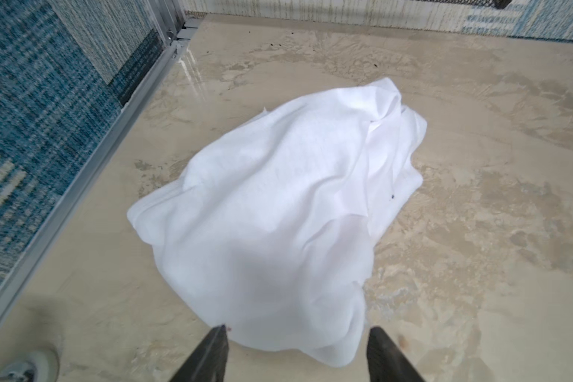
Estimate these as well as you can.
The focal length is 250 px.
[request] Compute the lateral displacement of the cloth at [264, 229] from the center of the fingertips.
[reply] 19 millimetres to the left
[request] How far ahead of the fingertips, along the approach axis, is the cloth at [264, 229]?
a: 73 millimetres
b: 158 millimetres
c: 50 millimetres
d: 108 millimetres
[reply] a
